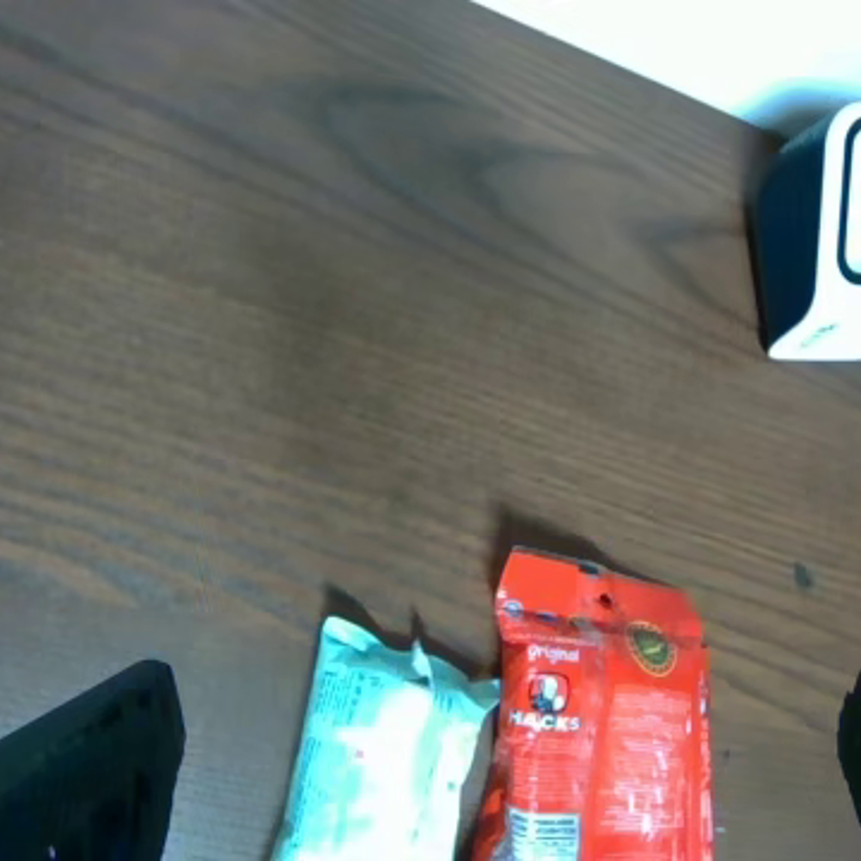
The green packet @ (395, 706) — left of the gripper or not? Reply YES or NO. YES
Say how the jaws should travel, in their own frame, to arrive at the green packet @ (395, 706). 45 mm left / 169 mm down / 165 mm forward
